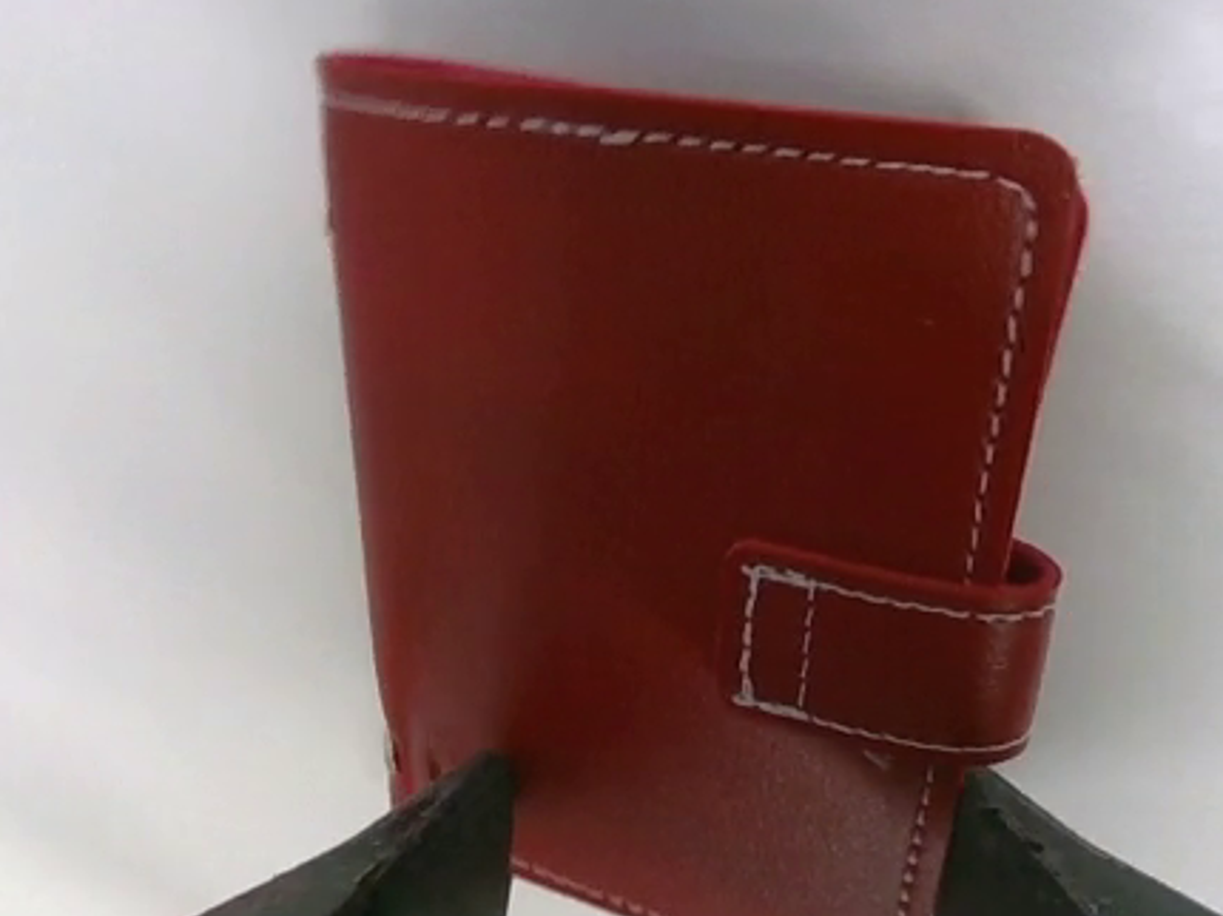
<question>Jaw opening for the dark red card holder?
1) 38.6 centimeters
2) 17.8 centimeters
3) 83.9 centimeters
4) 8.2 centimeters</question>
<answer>4</answer>
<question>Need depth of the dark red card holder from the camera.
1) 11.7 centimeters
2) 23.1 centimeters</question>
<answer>1</answer>
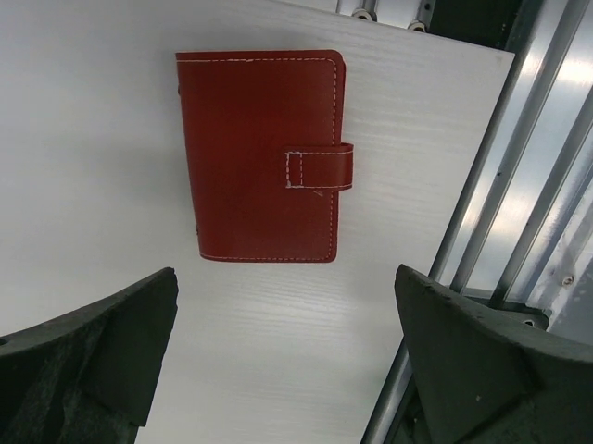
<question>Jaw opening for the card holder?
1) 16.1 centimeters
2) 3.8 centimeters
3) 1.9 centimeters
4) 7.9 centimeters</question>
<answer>4</answer>
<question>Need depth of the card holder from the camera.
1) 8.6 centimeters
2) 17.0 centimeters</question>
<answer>2</answer>
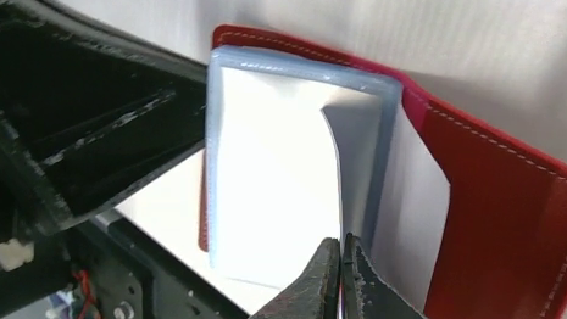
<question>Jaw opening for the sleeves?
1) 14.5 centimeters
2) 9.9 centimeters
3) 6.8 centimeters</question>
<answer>3</answer>
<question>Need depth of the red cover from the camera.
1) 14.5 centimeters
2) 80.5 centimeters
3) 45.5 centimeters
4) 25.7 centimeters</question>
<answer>1</answer>
